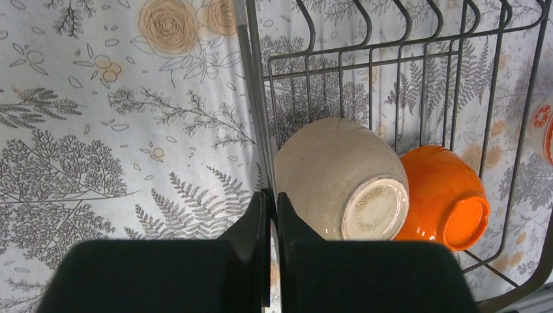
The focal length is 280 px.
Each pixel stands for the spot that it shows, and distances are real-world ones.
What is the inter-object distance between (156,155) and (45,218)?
9.0cm

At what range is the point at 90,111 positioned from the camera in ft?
0.636

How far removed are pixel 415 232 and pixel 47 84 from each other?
0.971ft

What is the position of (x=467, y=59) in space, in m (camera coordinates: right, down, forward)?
(0.207, -0.109, 0.302)

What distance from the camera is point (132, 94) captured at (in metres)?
0.200

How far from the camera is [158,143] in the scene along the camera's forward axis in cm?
21.5

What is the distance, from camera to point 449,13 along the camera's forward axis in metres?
0.277

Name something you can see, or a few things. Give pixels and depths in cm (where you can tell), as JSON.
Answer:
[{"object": "beige bowl", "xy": [332, 176], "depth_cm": 18.5}, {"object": "dish rack", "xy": [254, 98]}]

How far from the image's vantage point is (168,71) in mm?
204

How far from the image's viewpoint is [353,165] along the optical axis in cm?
18.5

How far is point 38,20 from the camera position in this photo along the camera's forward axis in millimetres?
171

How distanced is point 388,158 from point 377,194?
27 millimetres

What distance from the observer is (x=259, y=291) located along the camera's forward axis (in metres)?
0.068

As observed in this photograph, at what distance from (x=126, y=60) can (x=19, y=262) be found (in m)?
0.167

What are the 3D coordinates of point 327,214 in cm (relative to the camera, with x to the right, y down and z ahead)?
(3.2, 3.6, 18.5)

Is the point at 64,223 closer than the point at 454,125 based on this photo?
Yes

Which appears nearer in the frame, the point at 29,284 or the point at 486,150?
the point at 29,284

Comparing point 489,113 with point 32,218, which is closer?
point 32,218
